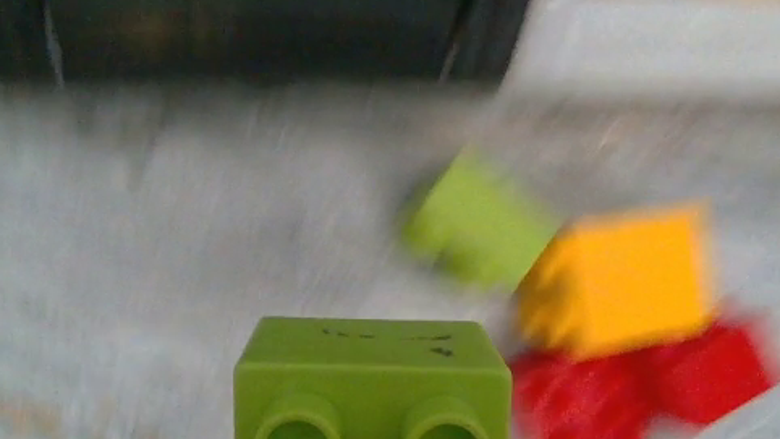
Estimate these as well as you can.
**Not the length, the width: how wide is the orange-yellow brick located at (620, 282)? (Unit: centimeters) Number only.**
3.5

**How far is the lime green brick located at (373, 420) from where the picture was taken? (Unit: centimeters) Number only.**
7.1

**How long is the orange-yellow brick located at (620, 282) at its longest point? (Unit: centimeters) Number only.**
4.9

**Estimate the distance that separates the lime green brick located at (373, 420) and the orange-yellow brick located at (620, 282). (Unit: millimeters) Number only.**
114

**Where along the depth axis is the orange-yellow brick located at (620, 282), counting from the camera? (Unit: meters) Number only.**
0.163

